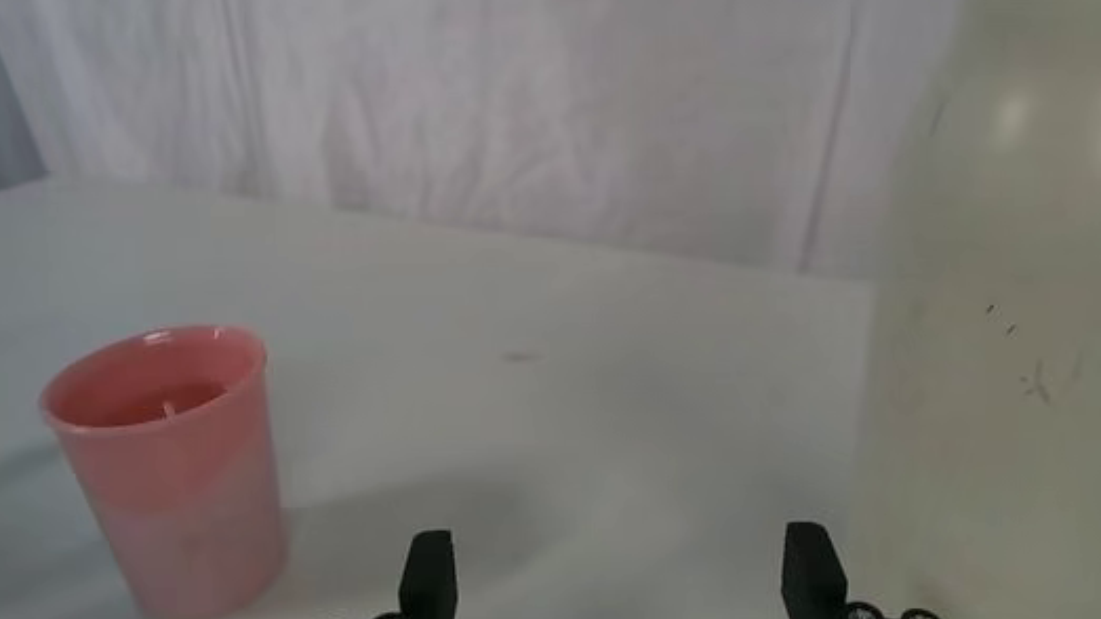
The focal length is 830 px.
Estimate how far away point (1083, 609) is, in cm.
17.3
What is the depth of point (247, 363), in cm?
28.6
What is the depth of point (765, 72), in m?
0.552
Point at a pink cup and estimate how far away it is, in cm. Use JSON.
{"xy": [175, 535], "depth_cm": 26.1}
